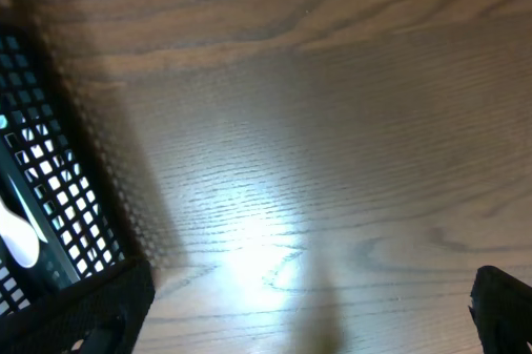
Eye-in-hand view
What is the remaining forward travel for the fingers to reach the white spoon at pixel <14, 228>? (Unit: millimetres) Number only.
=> 170
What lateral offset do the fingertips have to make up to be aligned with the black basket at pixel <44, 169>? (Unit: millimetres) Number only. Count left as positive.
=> +183
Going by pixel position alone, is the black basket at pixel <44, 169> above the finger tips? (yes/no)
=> yes
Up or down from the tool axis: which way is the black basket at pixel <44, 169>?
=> down
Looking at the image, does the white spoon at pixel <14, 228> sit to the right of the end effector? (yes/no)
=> no
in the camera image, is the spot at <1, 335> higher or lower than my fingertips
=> lower
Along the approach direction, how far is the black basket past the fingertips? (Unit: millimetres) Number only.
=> 137
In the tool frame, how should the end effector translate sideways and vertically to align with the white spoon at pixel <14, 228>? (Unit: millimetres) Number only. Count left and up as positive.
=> [+258, -103]
